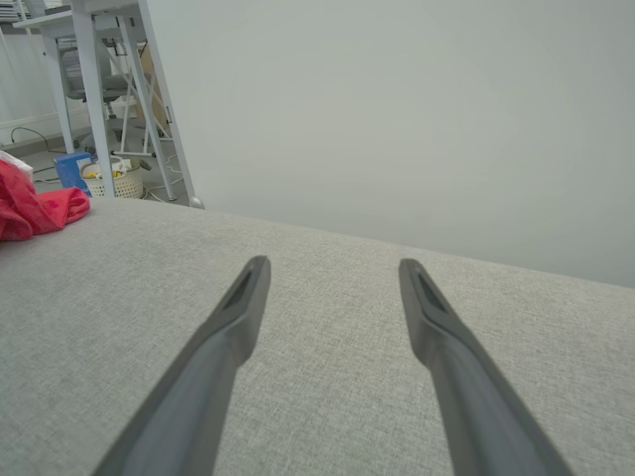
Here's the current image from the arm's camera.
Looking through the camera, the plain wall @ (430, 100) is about 44.1cm away.
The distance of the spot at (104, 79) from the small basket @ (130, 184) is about 128.2cm.
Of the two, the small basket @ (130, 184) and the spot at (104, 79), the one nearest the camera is the small basket @ (130, 184).
